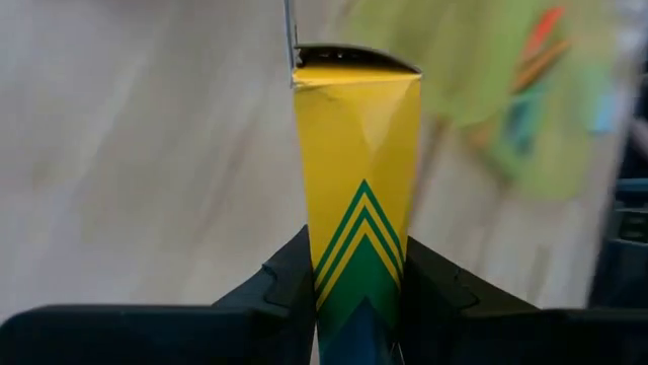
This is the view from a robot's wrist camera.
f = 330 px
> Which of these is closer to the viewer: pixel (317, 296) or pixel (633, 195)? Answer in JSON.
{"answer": "pixel (317, 296)"}
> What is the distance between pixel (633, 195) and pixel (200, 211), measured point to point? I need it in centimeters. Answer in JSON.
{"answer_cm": 53.7}
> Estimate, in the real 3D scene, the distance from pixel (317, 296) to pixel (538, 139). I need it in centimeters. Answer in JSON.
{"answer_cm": 37.1}
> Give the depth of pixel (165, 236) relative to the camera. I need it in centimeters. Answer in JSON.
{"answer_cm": 18.6}
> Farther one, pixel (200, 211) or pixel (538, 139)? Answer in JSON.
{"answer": "pixel (538, 139)"}
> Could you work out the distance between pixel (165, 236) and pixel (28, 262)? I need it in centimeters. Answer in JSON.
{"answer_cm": 6.1}
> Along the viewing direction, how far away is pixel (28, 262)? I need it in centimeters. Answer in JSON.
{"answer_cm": 15.8}
